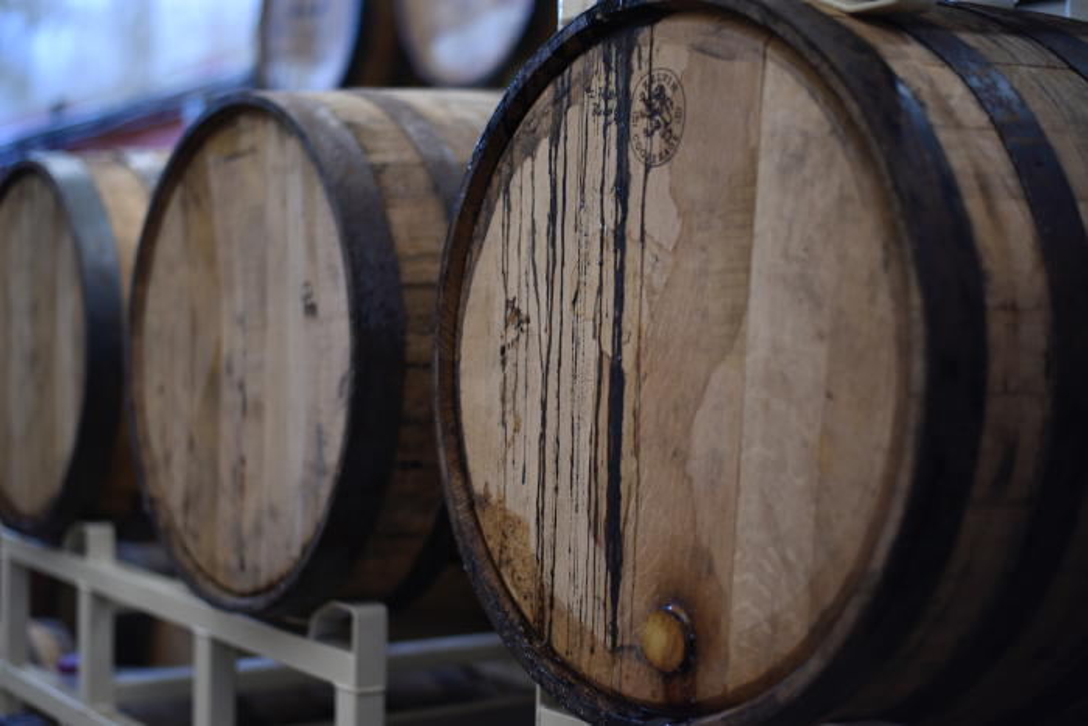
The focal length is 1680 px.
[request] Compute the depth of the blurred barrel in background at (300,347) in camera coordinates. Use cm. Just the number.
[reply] 182.0
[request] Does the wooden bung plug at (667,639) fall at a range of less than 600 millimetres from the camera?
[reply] no
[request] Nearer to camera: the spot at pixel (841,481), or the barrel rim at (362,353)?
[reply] spot at pixel (841,481)
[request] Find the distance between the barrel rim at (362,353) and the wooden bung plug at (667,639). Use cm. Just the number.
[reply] 54.9
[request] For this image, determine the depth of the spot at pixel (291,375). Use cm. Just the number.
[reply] 183.6
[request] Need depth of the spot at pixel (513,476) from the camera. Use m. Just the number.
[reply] 1.480
